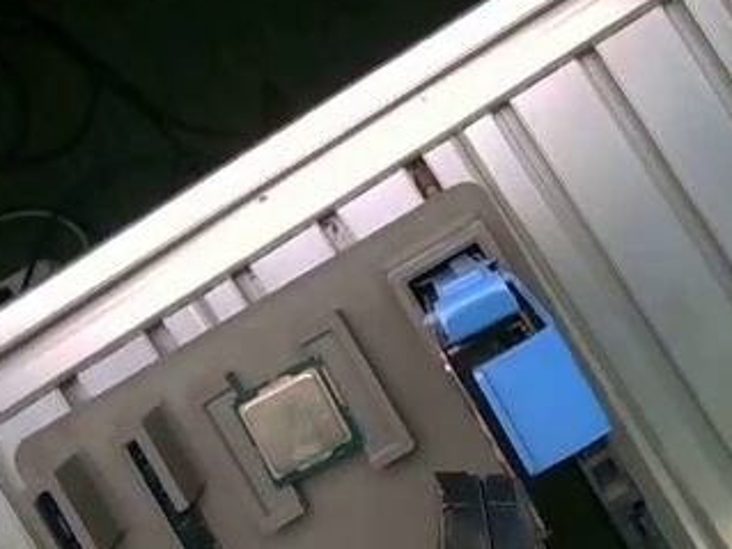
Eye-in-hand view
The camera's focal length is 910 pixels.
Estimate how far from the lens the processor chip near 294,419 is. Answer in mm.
332
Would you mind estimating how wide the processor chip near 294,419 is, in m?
0.034
